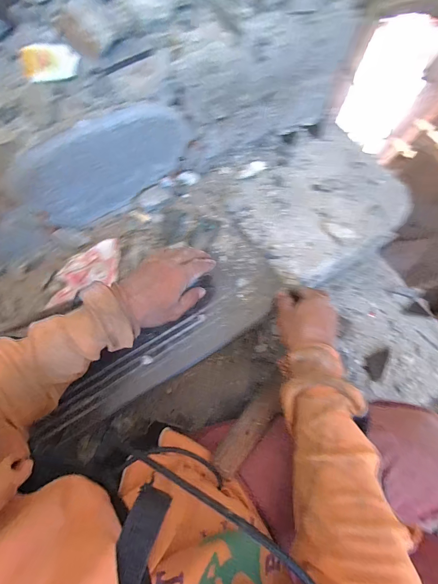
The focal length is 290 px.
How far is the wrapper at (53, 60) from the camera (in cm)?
35.4
